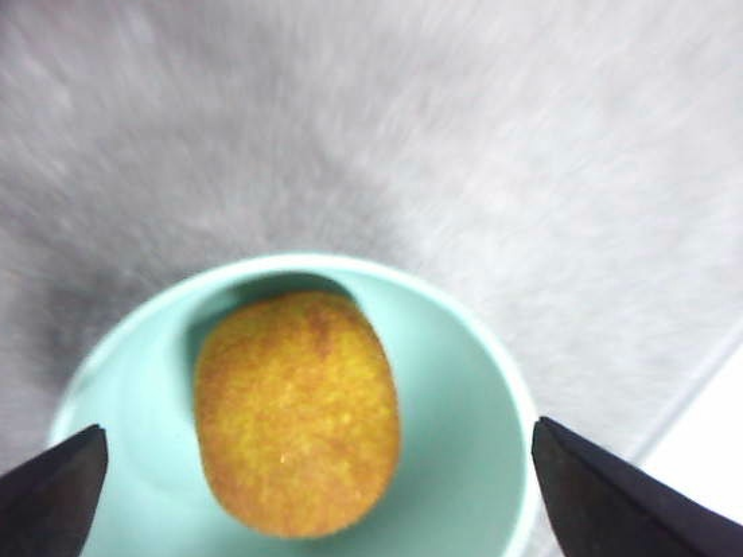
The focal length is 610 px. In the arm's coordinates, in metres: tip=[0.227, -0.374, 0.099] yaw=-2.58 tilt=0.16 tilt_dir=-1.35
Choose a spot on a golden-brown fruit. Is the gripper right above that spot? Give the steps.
Golden-brown fruit: pixel (296, 416)
Where the gripper would land: (319, 381)
Offset right in the image ≈ -0.006 m
Offset up in the image ≈ -0.009 m
Image right, in the arm's axes = (cos(yaw), sin(yaw)) = (cos(-2.58), sin(-2.58)) = (-0.846, -0.533)
Image up, in the arm's axes = (-sin(yaw), cos(yaw)) = (0.533, -0.846)
Move = offset right · image right + offset up · image up = -0.006 · (-0.846, -0.533) + (-0.009) · (0.533, -0.846) = (0.000, 0.011) m
Goal = tip + move = (0.227, -0.374) + (0.000, 0.011) = (0.227, -0.363) m
Distance to move = √(0.000² + 0.011²) = 0.011 m
Lined up (within 0.02 m)? 0.011 < 0.02, so yes
